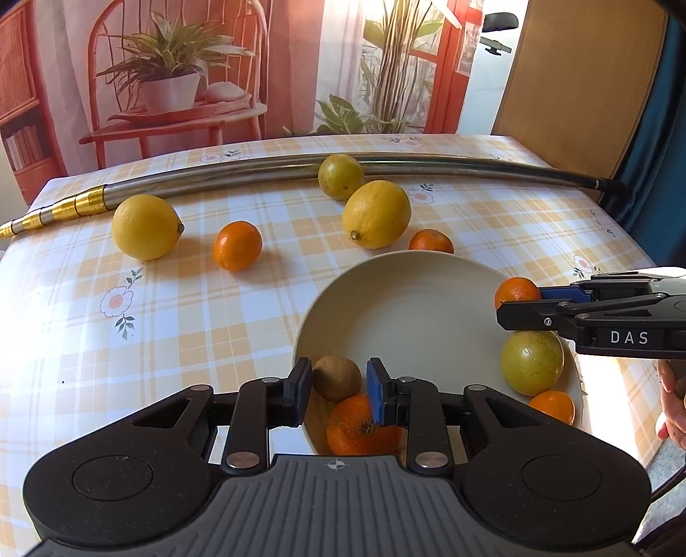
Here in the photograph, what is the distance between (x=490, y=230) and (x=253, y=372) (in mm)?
281

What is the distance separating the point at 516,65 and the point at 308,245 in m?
0.648

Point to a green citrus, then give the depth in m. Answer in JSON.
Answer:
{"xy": [340, 176], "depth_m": 0.297}

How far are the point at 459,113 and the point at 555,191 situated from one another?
16.71 inches

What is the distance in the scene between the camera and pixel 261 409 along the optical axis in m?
0.084

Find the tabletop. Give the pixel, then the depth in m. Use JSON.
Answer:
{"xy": [172, 326], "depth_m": 0.207}

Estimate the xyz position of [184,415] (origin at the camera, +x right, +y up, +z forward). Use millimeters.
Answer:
(-41, -34, 75)

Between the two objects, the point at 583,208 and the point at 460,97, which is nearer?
the point at 583,208

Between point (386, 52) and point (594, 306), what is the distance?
2.306 feet

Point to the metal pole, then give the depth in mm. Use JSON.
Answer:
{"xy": [257, 178], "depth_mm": 320}

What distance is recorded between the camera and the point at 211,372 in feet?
0.623

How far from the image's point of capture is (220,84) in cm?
56.1

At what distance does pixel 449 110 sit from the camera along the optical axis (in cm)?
70.8

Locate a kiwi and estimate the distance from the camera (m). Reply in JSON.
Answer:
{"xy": [336, 378], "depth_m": 0.148}

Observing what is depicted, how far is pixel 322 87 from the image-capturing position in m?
0.629

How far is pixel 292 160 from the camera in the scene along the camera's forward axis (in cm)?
32.3

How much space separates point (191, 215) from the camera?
11.42 inches

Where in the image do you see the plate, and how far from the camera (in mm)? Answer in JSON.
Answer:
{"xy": [412, 308], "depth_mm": 232}

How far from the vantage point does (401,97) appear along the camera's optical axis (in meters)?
0.669

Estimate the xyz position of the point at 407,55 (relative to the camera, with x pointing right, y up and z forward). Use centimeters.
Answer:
(16.0, 54.1, 58.6)

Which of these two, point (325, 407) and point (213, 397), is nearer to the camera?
point (213, 397)

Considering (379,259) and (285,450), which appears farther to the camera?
(379,259)
